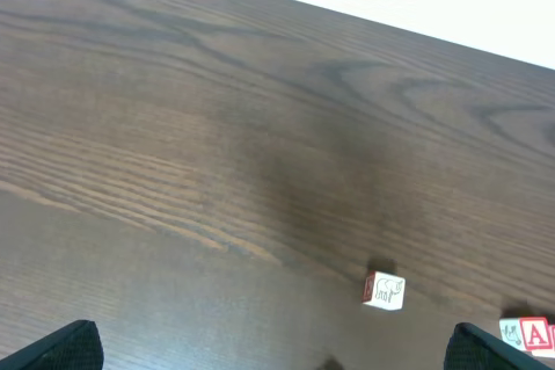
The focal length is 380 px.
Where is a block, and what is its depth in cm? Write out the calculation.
Location: (385, 284)
Edges: (365, 287), (403, 294)
Span in the image = √((403 - 365)² + (294 - 287)²) = 39 px
True span ≈ 3.7 cm
Distance = focal length × true span / span in the image = 380 × 3.7 / 39 = 36.1 cm
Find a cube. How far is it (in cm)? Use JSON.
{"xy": [511, 329], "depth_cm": 37.3}
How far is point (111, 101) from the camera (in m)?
0.43
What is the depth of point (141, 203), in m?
0.40
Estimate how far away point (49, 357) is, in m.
0.07
